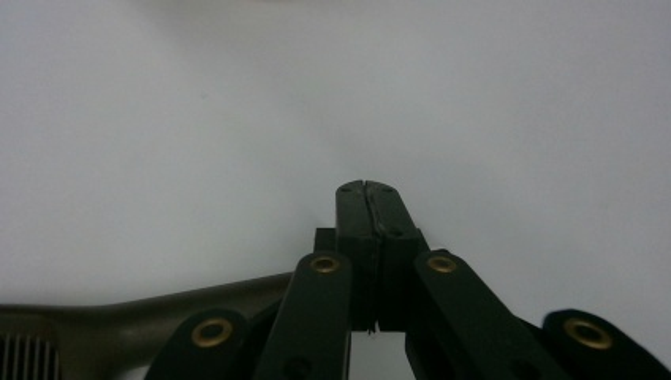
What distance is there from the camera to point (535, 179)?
141 mm

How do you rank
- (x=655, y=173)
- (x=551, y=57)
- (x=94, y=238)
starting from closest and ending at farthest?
(x=94, y=238) → (x=655, y=173) → (x=551, y=57)

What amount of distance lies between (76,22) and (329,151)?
0.13m

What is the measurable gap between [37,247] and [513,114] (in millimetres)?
191

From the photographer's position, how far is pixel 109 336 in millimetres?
79

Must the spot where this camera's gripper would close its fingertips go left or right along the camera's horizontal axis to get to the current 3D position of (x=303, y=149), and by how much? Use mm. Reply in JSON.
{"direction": "left", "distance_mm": 21}

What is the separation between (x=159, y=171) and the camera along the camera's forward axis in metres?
0.13

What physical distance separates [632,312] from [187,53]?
20.3cm

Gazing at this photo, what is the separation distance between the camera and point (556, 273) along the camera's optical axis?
0.13 meters

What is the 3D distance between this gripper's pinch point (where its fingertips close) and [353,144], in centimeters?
3.7

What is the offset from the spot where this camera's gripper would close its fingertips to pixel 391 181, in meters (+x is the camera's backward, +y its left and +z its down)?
(-0.022, -0.013, -0.010)

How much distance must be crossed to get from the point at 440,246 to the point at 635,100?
12.8cm

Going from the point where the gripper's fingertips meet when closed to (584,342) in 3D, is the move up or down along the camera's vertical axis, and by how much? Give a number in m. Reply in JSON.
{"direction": "down", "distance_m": 0.018}

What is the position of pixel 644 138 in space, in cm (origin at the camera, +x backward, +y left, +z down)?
(-15.4, -14.0, -2.3)

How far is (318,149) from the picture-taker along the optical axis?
138 mm

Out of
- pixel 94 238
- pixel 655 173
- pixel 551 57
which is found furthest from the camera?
pixel 551 57

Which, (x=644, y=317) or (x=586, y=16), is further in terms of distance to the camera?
(x=586, y=16)

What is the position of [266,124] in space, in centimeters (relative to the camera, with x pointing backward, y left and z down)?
(-14.0, 2.8, -2.7)

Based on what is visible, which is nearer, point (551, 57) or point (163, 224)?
point (163, 224)

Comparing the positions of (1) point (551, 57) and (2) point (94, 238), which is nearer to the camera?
(2) point (94, 238)

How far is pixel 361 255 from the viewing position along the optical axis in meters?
0.08

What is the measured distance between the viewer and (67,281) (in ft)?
0.36

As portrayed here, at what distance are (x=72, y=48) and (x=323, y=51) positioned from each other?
108mm

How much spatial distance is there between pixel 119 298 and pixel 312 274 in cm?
8.0

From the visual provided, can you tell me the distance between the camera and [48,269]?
0.365 feet

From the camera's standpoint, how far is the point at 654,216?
0.456ft

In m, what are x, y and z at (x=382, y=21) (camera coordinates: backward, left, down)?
(-0.169, -0.023, -0.083)
